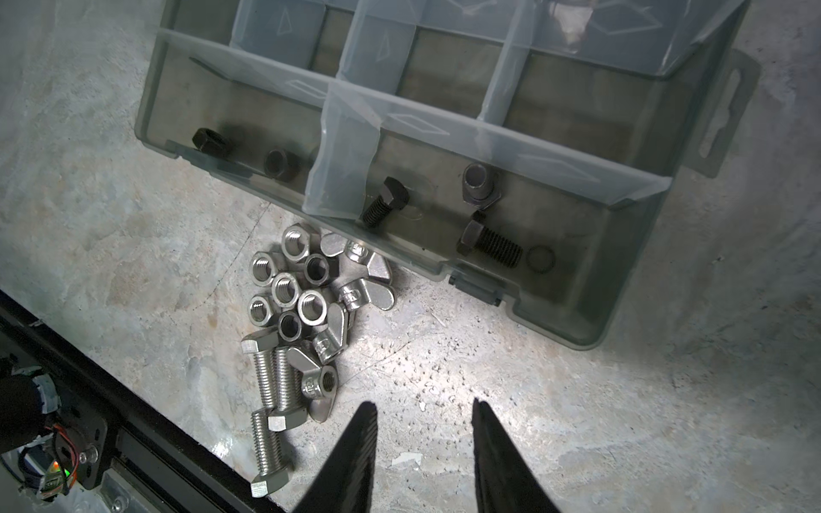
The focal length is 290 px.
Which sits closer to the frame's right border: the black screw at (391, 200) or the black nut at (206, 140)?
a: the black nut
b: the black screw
b
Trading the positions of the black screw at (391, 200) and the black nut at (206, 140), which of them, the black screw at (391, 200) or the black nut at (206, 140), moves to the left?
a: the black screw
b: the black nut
a
